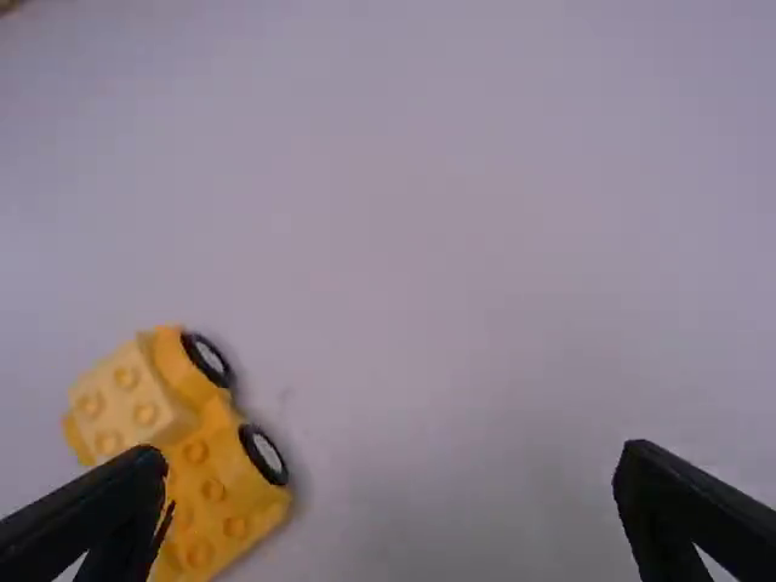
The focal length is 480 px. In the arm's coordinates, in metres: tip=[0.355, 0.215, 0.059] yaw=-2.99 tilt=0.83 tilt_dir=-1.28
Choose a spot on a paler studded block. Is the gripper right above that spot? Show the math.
Paler studded block: pixel (129, 401)
Spot straight below the gripper: (432, 474)
Error right in the picture ≈ -0.104 m
Error up in the picture ≈ 0.025 m
Picture right, in the arm's axes = (cos(yaw), sin(yaw)) = (cos(-2.99), sin(-2.99)) = (-0.989, -0.151)
Picture up, in the arm's axes = (-sin(yaw), cos(yaw)) = (0.151, -0.989)
Move = error right × picture right + error up × picture up = -0.104 × (-0.989, -0.151) + 0.025 × (0.151, -0.989) = (0.107, -0.009) m
Target = tip + move = (0.355, 0.215) + (0.107, -0.009) = (0.462, 0.206) m
Distance to move = √(0.107² + (-0.009)²) = 0.107 m
Lined up (within 0.02 m)? 0.107 ≥ 0.02, so no
